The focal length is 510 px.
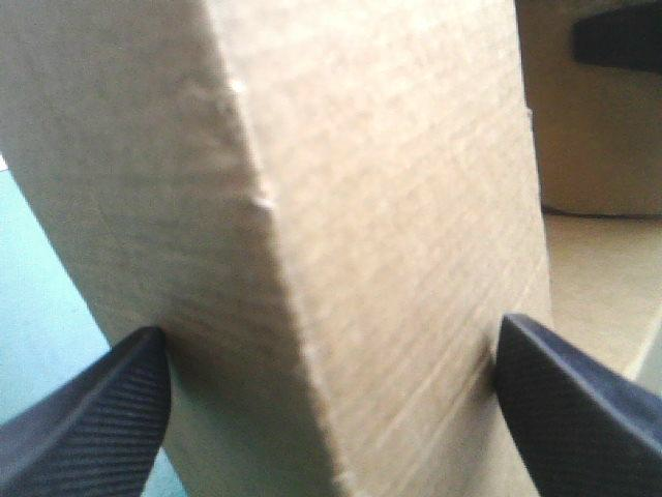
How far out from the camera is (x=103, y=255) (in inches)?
4.85

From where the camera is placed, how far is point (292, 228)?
75 millimetres

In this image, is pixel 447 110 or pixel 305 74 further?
pixel 447 110

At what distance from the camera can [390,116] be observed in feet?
0.309

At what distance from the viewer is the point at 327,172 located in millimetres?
81

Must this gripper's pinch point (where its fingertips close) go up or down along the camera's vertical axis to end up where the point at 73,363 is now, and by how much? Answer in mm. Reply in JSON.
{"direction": "down", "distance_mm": 79}

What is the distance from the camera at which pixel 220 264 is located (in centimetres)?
8.5

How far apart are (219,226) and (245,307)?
0.048 ft

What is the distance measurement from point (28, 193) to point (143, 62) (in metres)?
0.089

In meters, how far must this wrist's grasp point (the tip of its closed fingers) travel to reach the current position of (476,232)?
0.045

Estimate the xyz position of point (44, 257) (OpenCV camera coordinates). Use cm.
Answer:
(-24.9, 3.0, 45.6)

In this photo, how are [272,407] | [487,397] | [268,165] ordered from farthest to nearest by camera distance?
[487,397]
[272,407]
[268,165]

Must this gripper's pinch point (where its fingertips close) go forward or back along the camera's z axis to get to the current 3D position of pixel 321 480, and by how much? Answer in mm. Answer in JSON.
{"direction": "back", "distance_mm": 30}

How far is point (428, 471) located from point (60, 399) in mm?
71

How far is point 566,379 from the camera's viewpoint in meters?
0.089

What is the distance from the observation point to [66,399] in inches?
3.36

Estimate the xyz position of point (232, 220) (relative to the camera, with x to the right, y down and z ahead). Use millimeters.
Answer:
(-14, 0, 77)

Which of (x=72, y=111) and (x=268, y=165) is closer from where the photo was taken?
(x=268, y=165)

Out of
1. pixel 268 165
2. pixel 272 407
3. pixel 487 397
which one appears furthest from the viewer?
pixel 487 397

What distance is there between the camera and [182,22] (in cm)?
6.8

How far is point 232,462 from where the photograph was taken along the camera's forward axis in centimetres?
12.3

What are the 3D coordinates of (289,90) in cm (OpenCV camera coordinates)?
(-0.5, -1.9, 7.4)

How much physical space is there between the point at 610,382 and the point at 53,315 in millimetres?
436

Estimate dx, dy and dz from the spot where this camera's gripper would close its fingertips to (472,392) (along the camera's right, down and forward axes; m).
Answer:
(0.032, 0.008, 0.000)
